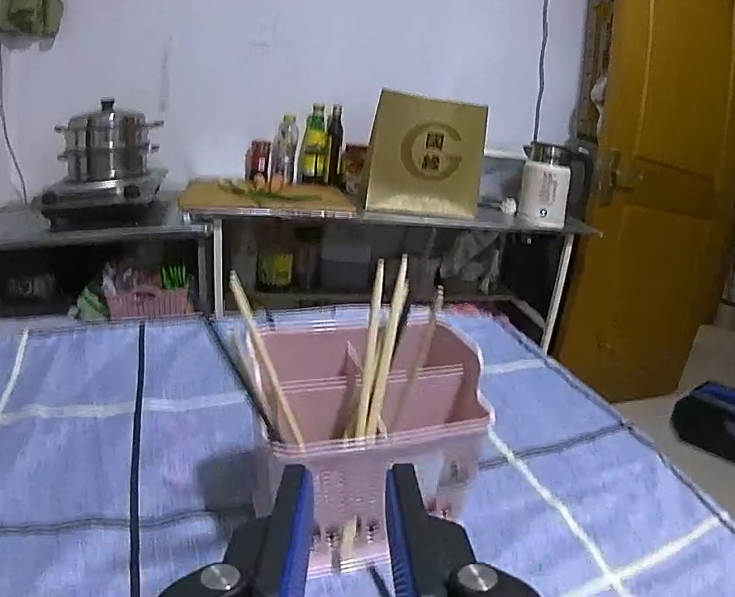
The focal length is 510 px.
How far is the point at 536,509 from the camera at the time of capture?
0.377 metres

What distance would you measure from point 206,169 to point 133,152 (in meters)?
0.352

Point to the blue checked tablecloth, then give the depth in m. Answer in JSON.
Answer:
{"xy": [45, 481], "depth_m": 0.338}

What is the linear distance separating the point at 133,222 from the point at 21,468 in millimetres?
914

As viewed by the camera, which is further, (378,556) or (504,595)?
(378,556)

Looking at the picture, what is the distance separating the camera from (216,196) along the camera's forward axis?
4.113 ft

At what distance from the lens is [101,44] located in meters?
1.317

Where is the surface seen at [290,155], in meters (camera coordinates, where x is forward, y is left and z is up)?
(1.579, 0.245, 0.462)

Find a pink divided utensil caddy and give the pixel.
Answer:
(442, 424)

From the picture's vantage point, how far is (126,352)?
54.0 cm

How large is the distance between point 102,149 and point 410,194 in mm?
818

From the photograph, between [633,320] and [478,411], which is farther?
[633,320]

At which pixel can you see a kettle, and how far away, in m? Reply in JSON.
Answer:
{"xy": [549, 183], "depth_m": 1.354}

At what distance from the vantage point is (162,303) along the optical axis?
1.217 meters

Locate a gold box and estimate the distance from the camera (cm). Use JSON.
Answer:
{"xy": [424, 155], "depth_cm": 125.4}

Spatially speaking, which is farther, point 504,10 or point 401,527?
point 504,10

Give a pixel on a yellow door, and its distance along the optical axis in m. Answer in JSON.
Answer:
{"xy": [665, 144], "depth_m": 1.485}

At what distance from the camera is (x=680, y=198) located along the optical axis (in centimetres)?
159.0

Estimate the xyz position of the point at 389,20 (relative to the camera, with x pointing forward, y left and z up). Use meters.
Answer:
(1.514, -0.077, 0.933)

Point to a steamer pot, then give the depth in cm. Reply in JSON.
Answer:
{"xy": [106, 144], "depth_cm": 116.3}

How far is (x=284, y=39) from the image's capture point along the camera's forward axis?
146.8 cm

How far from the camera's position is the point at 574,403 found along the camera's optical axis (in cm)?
53.6

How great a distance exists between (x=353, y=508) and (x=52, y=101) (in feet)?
5.403
